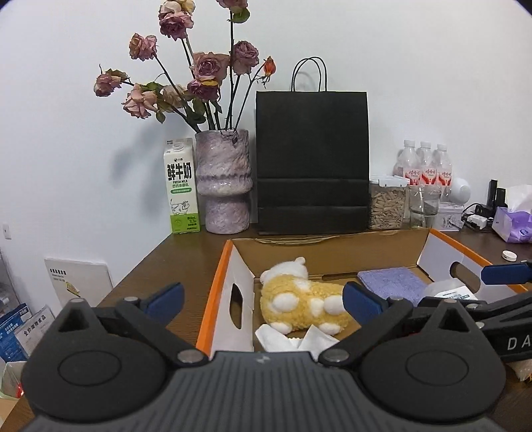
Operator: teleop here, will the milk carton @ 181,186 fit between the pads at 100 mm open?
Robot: Yes
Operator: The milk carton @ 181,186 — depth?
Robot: 570 mm
